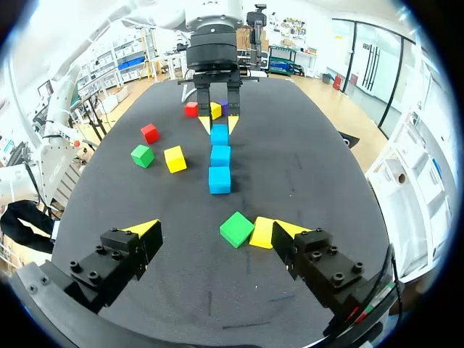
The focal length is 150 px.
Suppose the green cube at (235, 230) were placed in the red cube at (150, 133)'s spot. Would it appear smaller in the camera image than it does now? yes
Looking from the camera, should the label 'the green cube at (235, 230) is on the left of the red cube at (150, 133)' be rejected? yes
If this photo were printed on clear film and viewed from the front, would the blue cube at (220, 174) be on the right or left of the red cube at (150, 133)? right
